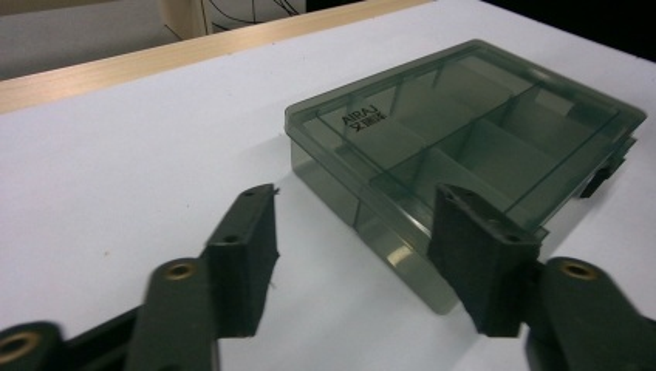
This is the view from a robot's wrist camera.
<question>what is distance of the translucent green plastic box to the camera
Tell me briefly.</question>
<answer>Around 0.207 m.</answer>
